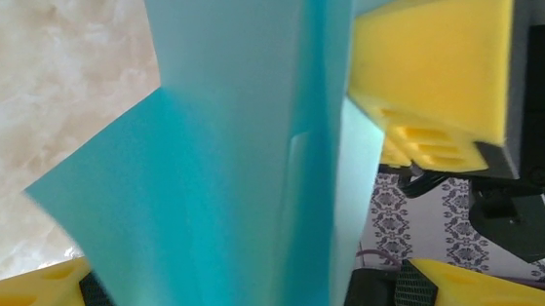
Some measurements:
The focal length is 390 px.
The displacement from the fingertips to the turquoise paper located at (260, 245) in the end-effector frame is 0 mm to the right, 18 mm up and 9 mm back.
